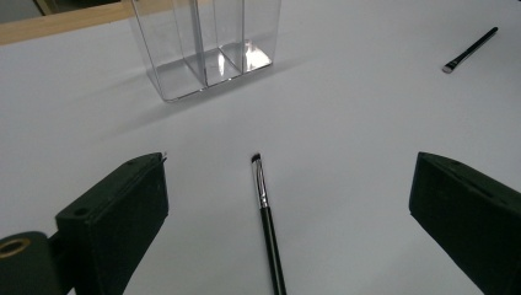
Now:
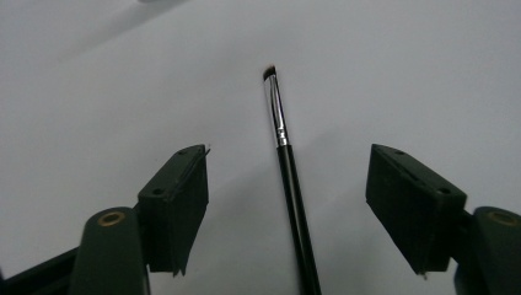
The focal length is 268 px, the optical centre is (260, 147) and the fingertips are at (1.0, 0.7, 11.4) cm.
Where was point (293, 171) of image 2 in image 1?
[271, 225]
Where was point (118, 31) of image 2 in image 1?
[147, 121]
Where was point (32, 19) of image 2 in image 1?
[83, 109]
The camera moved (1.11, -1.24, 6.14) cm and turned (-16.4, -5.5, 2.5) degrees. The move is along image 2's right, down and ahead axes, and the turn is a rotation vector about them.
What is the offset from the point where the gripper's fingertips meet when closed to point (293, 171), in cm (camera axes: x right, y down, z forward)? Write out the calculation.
Match in image 1: (271, 225)
Lens distortion: small
With the camera's turn undone = (271, 225) rotated by (16.4, 5.5, -2.5) degrees = (298, 145)
Parallax in y = 145 - 171 = -26 px
Pixels from centre = 145 - 147 = -2 px
Depth = (focal length * move down - pixels from centre * move ahead) / parallax = (268 * (-1.24) - (-2) * 6.14) / (-26) = (-332.32 - (-12.28)) / (-26) = -320.04 / (-26) = 12.3 cm
Right of the camera = (x - centre x) * depth / focal length = (293 - 260) * 12.3 / 268 = 1.5 cm
Down from the camera = (y - centre y) * depth / focal length = (171 - 147) * 12.3 / 268 = 1.1 cm
Offset = (right, down, depth) - fingertips = (1.5, 1.1, 12.3) - (1.0, 0.7, 11.4) = (0.5, 0.4, 0.9) cm
Between the fingers? maybe
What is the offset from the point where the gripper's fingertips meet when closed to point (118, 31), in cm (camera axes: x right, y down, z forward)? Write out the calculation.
Match in image 1: (147, 121)
Lens distortion: small
With the camera's turn undone = (147, 121) rotated by (16.4, 5.5, -2.5) degrees = (167, 46)
Parallax in x = 167 - 118 = 49 px
Pixels from centre = 167 - 260 = -93 px
Depth = (focal length * move right - pixels from centre * move ahead) / parallax = (268 * 1.11 - (-93) * 6.14) / 49 = (297.48 - (-571.02)) / 49 = 868.5 / 49 = 17.7 cm
Right of the camera ~ -9.5 cm
Down from the camera ~ -7.8 cm
Offset = (right, down, depth) - fingertips = (-9.5, -7.8, 17.7) - (1.0, 0.7, 11.4) = (-10.5, -8.5, 6.3) cm
Between the fingers? no
